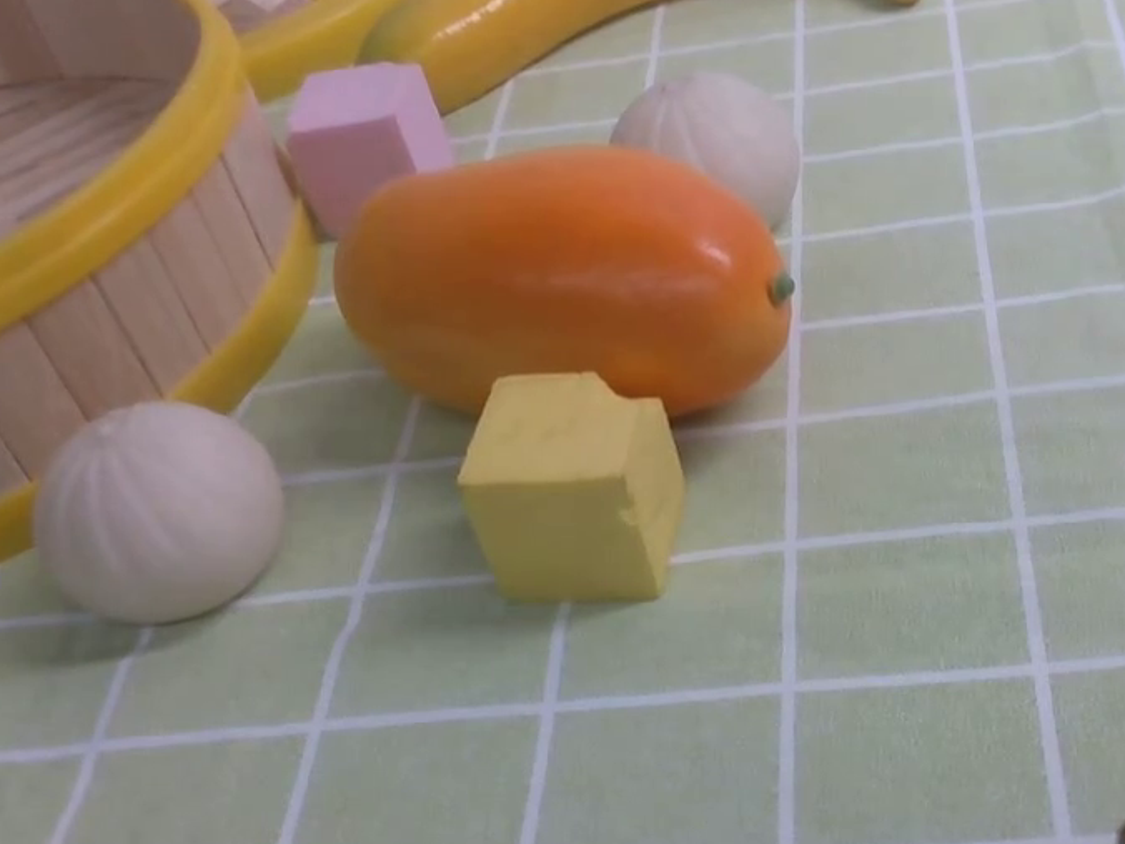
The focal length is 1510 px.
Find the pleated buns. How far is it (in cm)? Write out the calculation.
Position in the image: (160, 510)
Endpoints: (159, 402), (159, 623)
Size in pixels = 623 − 402 = 221 px
True size ≈ 4.8 cm
Depth = focal length × true size / size in pixels = 1510 × 4.8 / 221 = 32.8 cm
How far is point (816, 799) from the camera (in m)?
0.26
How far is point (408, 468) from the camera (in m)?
0.35
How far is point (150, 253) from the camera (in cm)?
36.1
